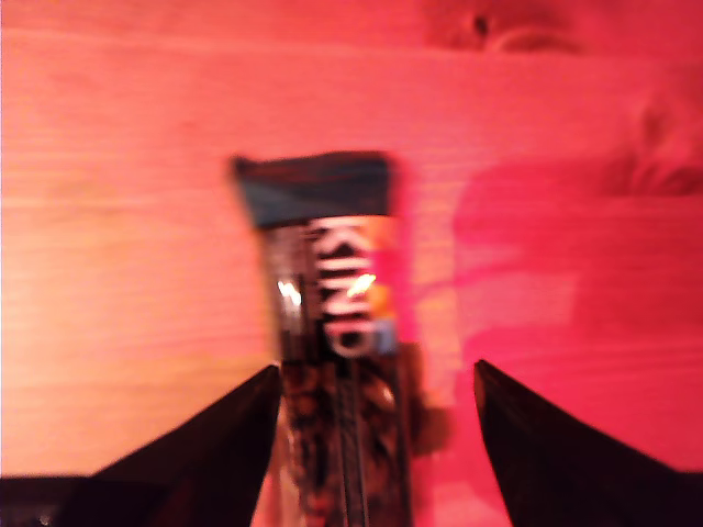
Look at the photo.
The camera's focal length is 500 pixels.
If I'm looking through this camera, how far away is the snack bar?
13.7 centimetres
